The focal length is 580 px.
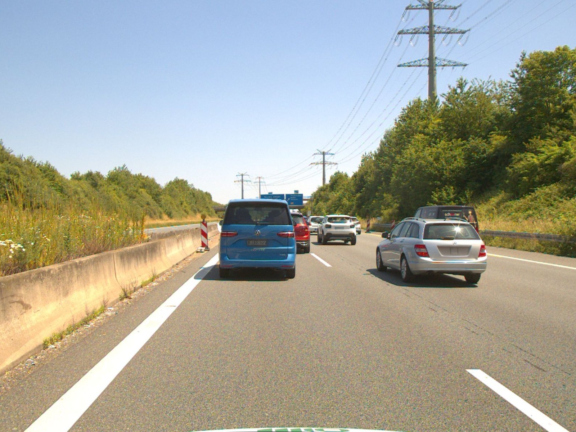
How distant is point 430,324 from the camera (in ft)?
27.2

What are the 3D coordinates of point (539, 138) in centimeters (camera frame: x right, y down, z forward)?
(1878, -553, 4397)

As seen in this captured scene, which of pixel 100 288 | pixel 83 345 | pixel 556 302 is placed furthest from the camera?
pixel 556 302

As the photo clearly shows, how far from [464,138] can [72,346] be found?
2265 inches

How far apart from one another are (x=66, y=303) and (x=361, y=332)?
12.8 feet

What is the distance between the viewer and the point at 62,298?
756cm

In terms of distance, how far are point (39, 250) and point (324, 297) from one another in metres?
5.25

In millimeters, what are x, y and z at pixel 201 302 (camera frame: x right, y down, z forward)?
(-1510, 1434, 10048)

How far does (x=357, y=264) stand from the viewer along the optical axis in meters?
18.4

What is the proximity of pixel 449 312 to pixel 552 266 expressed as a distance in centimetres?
1023

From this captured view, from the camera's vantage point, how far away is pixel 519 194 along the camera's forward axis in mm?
40237

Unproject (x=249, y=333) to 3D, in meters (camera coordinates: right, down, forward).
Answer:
(-0.50, 1.44, 7.49)

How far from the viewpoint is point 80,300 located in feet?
26.9

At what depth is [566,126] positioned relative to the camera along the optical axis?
4359 cm

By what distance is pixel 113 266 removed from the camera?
10322mm

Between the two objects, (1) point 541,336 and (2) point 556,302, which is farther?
(2) point 556,302

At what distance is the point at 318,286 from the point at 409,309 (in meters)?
3.30

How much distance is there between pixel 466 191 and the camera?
51809mm

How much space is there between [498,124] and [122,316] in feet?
165

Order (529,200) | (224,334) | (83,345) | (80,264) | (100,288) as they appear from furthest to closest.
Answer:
(529,200)
(100,288)
(80,264)
(224,334)
(83,345)

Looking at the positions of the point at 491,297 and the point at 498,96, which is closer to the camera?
the point at 491,297

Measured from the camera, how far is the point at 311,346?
22.6 ft
